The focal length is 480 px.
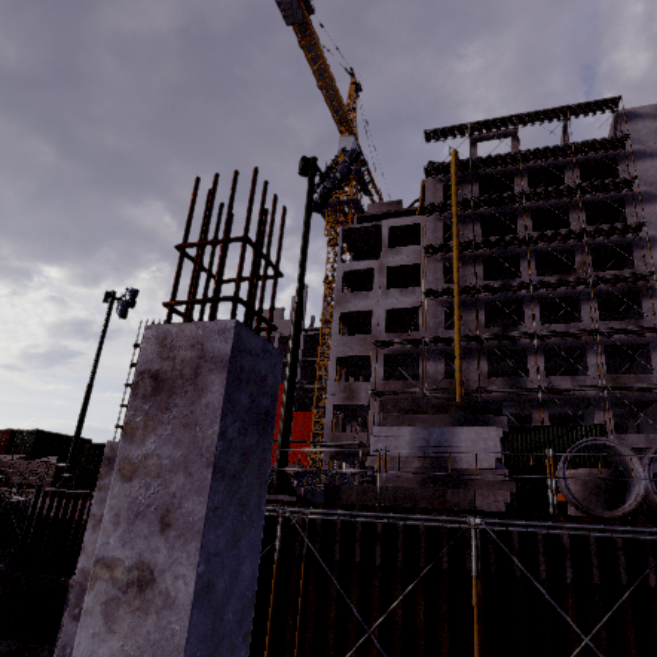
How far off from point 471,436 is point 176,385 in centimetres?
1289

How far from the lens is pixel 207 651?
226 cm

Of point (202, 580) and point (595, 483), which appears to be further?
point (595, 483)

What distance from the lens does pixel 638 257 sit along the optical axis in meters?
33.8

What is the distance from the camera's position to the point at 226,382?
8.37ft

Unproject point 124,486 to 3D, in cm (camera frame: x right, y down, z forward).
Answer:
(-105, 82, 254)

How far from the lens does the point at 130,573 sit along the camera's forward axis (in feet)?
7.71

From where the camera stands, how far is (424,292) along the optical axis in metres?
37.0

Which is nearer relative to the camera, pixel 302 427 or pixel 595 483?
pixel 595 483

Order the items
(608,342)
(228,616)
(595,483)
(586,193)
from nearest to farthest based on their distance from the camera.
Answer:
(228,616)
(595,483)
(608,342)
(586,193)

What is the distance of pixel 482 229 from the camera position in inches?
1666

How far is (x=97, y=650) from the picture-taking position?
227cm

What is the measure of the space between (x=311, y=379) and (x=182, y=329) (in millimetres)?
68660

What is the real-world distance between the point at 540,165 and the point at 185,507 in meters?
43.9

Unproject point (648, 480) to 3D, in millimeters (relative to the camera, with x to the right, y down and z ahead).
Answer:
(6931, 3296, 9833)

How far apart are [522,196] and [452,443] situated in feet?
98.4

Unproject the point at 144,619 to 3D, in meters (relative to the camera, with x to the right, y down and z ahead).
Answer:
(-0.84, 1.34, 2.24)

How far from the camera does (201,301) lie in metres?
2.86

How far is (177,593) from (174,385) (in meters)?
1.02

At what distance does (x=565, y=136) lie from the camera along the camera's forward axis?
130 feet

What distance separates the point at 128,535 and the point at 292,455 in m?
60.9

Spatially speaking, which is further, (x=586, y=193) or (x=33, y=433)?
(x=33, y=433)

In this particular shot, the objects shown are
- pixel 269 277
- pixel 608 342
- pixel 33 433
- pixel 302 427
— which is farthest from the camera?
pixel 302 427
